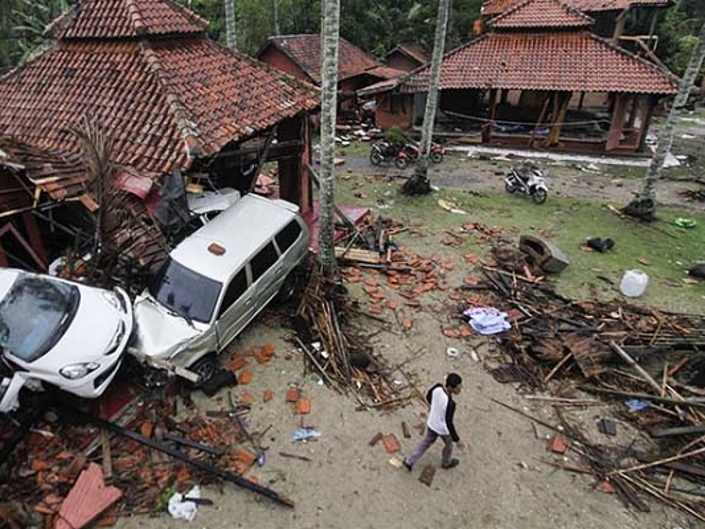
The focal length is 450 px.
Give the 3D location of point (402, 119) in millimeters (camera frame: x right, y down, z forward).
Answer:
(2602, -7617, 23998)

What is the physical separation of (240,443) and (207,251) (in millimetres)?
3367

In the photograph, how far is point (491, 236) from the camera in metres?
13.2

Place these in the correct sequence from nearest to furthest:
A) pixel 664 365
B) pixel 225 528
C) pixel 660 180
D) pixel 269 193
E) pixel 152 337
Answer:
pixel 225 528, pixel 152 337, pixel 664 365, pixel 269 193, pixel 660 180

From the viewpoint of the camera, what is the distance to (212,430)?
678 cm

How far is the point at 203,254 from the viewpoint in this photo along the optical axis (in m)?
8.01

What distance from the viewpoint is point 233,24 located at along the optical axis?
49.8 feet

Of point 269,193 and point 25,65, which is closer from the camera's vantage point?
point 25,65

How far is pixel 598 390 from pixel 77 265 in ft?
31.7

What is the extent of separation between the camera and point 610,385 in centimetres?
801

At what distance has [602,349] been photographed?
27.2ft

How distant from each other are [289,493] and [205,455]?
1.35 metres

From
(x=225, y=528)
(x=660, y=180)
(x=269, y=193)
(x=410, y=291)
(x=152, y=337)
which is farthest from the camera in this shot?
(x=660, y=180)

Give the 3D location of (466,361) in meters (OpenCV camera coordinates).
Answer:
(2.08, 1.80, 8.50)

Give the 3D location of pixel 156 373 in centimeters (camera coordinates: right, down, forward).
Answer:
(-312, 173, 700)

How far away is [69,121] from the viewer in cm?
959

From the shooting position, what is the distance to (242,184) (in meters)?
13.1

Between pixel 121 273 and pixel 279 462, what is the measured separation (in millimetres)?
4560

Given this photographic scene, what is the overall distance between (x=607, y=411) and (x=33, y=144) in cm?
1236

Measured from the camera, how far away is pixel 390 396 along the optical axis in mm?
7678

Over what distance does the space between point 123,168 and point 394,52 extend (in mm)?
27724

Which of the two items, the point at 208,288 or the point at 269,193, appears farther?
the point at 269,193

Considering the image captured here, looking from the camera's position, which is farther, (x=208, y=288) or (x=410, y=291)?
(x=410, y=291)
